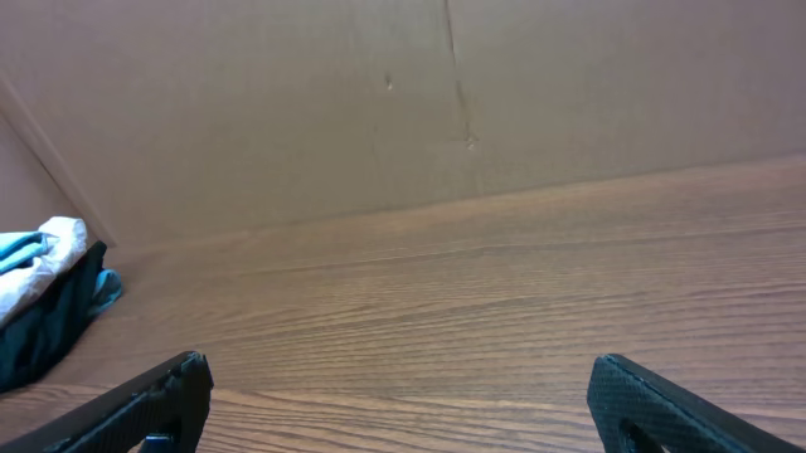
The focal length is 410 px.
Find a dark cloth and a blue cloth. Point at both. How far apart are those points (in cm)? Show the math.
Dark cloth: pixel (43, 331), depth ≈ 51.3 cm
Blue cloth: pixel (23, 246), depth ≈ 56.1 cm
Gap in the image plane ≈ 12.7 cm
Depth gap = 56.1 − 51.3 = 4.8 cm
Straight-line distance = √(gap in the image plane² + depth gap²) = √(12.7² + 4.8²) = 13.6 cm
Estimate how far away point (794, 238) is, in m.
0.369
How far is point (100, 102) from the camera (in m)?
0.739
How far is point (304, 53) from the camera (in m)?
0.604
